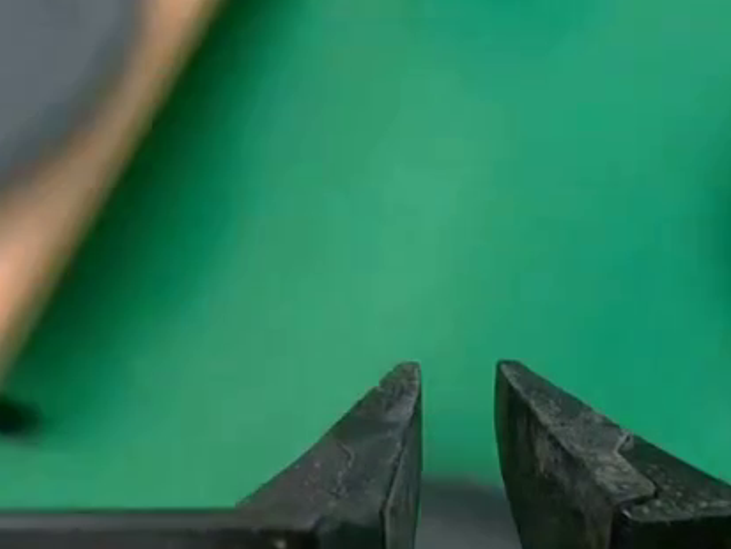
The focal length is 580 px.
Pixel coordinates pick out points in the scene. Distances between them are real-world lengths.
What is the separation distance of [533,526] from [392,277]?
147 mm

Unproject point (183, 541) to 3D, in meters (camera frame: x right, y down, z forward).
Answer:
(-0.011, 0.016, 0.035)

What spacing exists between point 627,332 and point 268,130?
0.170 m

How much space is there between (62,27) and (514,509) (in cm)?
20.2

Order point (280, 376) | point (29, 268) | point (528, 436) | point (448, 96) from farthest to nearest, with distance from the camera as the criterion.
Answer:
point (448, 96), point (280, 376), point (29, 268), point (528, 436)

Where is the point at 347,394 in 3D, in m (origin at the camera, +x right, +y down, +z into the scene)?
(-0.006, 0.043, 0.206)

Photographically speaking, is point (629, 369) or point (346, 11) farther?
point (346, 11)

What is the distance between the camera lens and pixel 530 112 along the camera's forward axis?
254 mm

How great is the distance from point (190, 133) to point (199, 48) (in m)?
0.045

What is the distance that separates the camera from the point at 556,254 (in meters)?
0.226

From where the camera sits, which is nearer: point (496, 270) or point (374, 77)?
point (496, 270)

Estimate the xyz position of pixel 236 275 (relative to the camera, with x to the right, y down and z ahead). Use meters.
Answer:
(-0.049, 0.000, 0.224)

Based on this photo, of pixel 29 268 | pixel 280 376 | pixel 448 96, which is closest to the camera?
pixel 29 268

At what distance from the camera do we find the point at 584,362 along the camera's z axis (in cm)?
20.7

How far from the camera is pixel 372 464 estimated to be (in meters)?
0.064

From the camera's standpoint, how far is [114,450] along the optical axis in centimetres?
19.9

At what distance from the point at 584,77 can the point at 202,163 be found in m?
0.177

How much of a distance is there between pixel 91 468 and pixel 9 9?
156 millimetres

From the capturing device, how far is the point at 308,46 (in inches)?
10.57

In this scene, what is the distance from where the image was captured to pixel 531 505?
82 millimetres

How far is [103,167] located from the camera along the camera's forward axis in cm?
19.9

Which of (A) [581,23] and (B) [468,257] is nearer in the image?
(B) [468,257]

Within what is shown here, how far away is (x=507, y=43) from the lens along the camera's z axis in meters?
0.270
